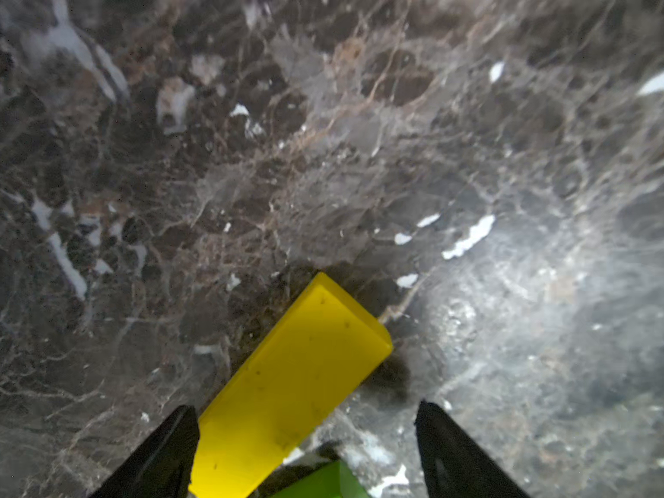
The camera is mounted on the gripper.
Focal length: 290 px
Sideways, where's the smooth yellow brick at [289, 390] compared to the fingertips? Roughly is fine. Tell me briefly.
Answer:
Maybe 4 millimetres to the left.
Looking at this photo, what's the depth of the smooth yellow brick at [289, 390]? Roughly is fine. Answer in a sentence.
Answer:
It's 92 millimetres away.
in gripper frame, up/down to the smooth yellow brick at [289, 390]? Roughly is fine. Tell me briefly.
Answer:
10 millimetres up in the wrist view.
